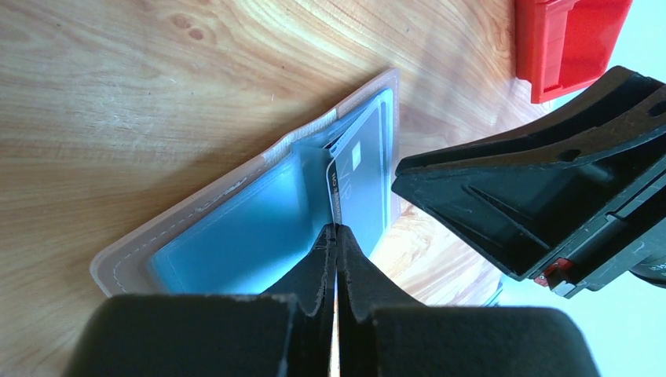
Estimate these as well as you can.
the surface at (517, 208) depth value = 6.6 in.
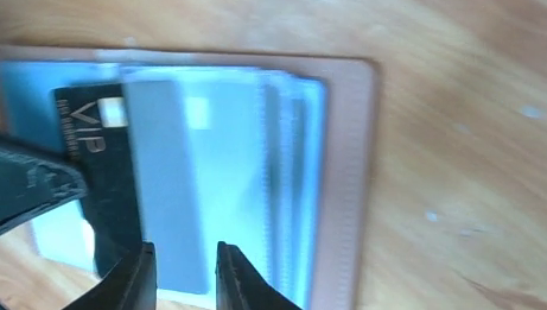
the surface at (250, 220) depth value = 7.1 in.
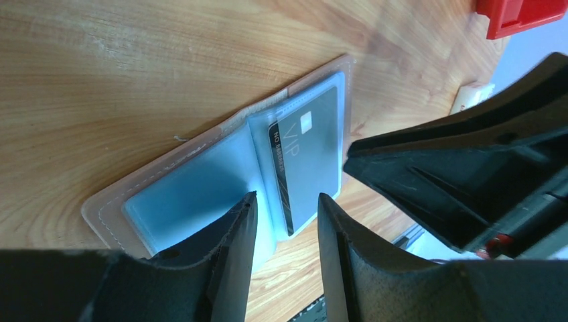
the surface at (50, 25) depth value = 3.0 in.
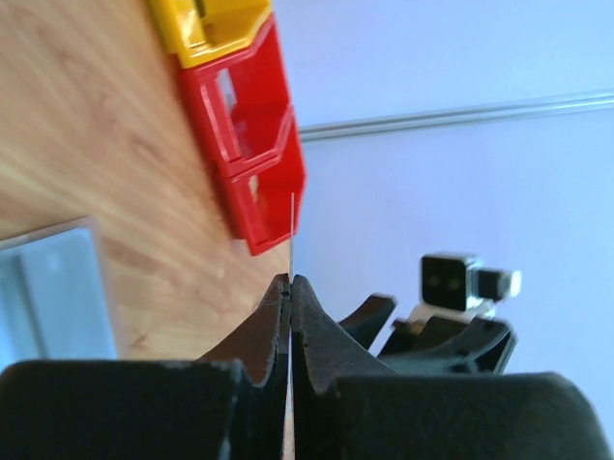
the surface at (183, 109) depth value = 16.7 in.
